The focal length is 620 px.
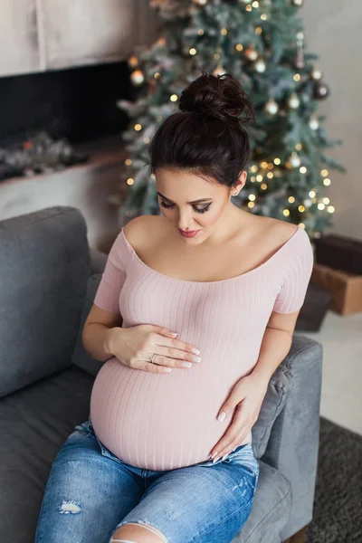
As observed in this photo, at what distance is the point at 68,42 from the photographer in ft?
9.89

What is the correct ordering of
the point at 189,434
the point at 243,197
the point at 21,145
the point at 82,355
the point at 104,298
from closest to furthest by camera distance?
the point at 189,434 → the point at 104,298 → the point at 82,355 → the point at 243,197 → the point at 21,145

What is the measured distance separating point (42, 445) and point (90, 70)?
251 centimetres

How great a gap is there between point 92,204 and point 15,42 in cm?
93

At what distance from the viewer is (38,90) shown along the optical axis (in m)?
3.26

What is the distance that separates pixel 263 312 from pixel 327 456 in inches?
37.7

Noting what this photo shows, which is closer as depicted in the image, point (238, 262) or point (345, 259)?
point (238, 262)

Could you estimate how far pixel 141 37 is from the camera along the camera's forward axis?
332 centimetres

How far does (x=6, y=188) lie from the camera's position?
2.96m

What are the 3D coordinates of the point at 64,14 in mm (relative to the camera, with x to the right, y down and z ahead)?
(-554, -1226, 2955)

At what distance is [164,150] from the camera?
1192 mm

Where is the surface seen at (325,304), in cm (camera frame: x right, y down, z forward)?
(65, 15, 281)

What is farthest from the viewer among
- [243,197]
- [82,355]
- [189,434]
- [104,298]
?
[243,197]

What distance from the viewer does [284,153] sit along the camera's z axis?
2723 millimetres

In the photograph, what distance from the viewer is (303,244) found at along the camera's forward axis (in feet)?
4.38

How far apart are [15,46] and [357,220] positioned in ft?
6.33

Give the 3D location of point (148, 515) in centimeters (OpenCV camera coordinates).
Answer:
(-6, 43, 110)

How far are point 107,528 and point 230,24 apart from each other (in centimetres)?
203

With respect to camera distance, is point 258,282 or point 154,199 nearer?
point 258,282

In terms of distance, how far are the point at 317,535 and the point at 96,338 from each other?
87 cm

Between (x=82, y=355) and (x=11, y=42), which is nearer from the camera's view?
(x=82, y=355)

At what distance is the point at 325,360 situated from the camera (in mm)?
2617

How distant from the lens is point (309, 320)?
2.82m
